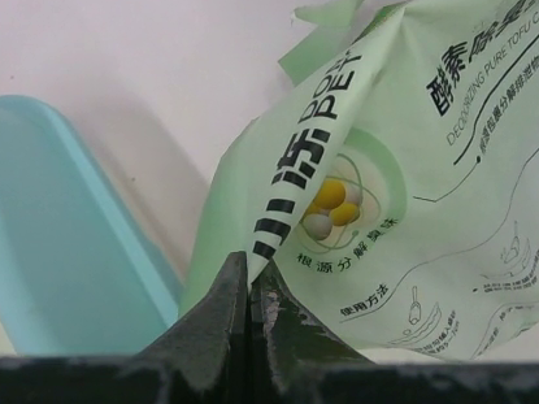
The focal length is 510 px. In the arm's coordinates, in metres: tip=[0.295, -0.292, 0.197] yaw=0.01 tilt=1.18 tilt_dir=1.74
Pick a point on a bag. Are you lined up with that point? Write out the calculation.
Bag: at (456, 165)
Going straight down, the gripper lands at: (358, 301)
Offset right in the image ≈ 0.060 m
Offset up in the image ≈ 0.030 m
Image right, in the arm's axes = (cos(yaw), sin(yaw)) = (cos(0.01), sin(0.01)) = (1.000, 0.010)
Image up, in the arm's axes = (-sin(yaw), cos(yaw)) = (-0.010, 1.000)
Move = offset right · image right + offset up · image up = 0.060 · (1.000, 0.010) + 0.030 · (-0.010, 1.000) = (0.060, 0.031) m
New position = tip + move = (0.295, -0.292) + (0.060, 0.031) = (0.355, -0.261) m
Length of the move = √(0.060² + 0.031²) = 0.068 m
Lined up (within 0.02 m)? 0.068 ≥ 0.02, so no
